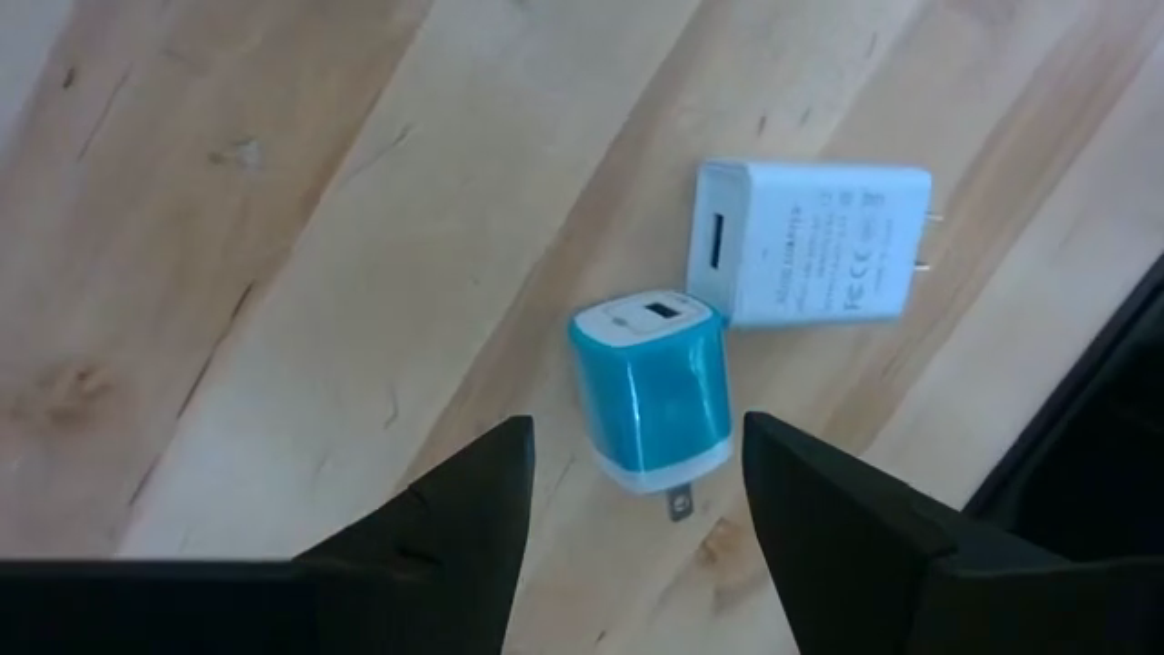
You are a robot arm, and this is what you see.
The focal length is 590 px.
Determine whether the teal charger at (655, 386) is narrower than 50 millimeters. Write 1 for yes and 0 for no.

1

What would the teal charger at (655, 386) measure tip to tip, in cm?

My estimate is 4.3 centimeters.

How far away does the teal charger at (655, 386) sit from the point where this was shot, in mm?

It's 115 millimeters away.

